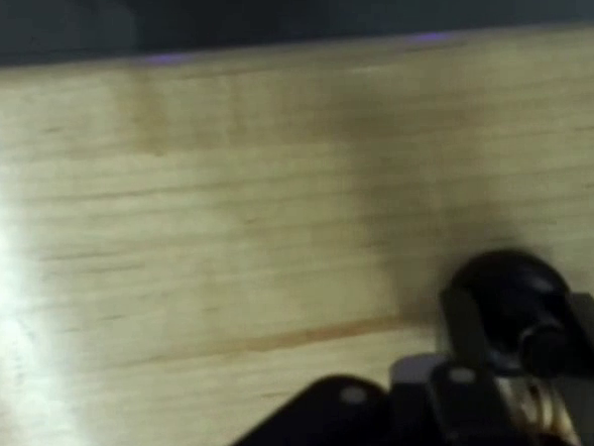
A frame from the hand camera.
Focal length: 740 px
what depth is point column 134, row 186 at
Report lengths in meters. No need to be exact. 0.18 m
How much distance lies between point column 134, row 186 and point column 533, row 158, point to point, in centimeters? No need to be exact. 9 cm
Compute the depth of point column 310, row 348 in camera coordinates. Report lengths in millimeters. 181 mm
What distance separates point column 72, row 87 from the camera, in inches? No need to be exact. 7 in
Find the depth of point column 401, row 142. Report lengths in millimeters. 173 mm
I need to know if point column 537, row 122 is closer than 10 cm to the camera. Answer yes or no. no
